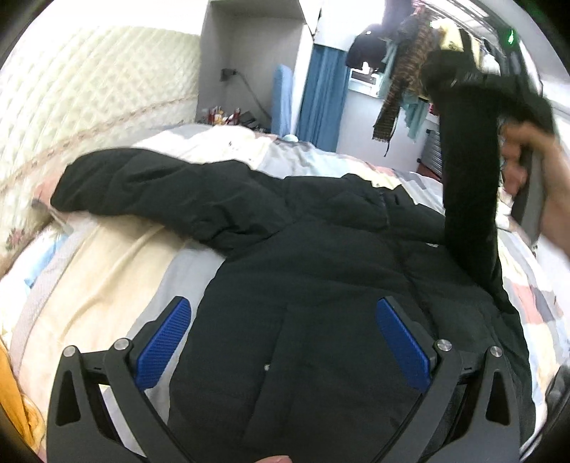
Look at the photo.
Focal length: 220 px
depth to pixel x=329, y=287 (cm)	26
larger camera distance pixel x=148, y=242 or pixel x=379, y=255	pixel x=379, y=255
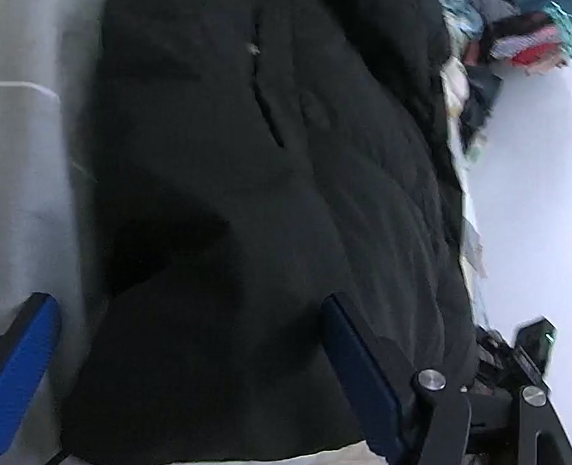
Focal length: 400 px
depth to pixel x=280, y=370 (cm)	11
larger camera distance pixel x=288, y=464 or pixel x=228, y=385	pixel x=288, y=464
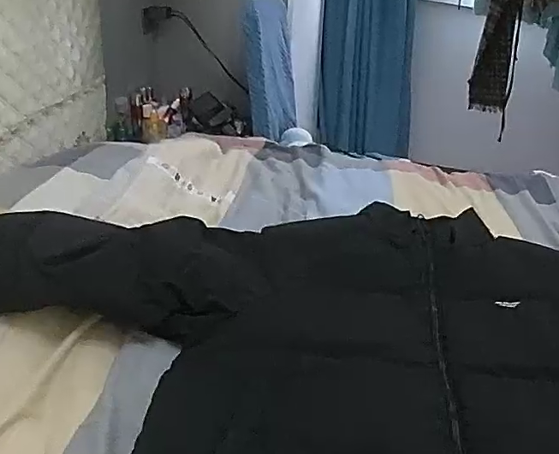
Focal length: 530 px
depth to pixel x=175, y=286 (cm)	61
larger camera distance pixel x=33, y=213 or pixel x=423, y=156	pixel x=423, y=156
